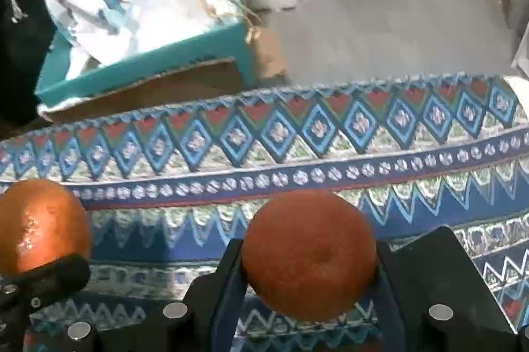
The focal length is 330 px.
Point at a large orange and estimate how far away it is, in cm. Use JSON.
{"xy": [308, 251], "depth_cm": 9.2}
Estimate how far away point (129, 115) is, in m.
0.294
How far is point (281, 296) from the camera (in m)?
0.093
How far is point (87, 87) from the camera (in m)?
0.408
